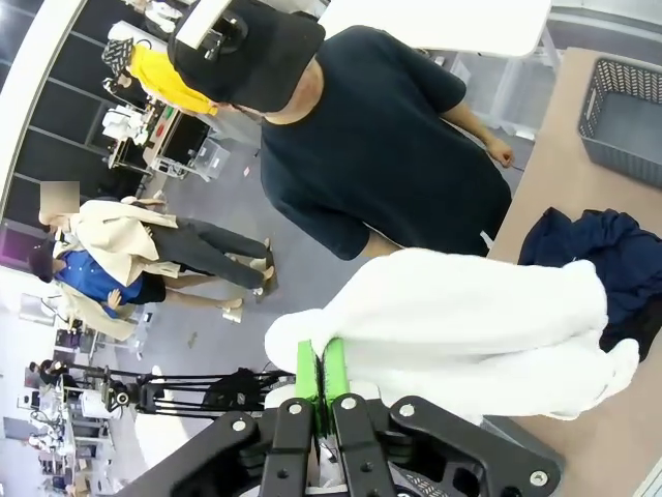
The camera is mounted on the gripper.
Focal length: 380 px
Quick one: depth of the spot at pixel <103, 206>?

Approx. 1.84 m.

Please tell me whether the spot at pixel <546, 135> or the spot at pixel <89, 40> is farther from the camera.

The spot at pixel <89, 40>.

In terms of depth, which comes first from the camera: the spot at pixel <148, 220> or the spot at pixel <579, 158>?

The spot at pixel <579, 158>.

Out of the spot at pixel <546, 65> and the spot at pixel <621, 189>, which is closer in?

The spot at pixel <621, 189>.

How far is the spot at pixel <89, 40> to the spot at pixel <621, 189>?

Approx. 6.56 m.

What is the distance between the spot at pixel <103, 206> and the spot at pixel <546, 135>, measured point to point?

Approx. 2.09 m.

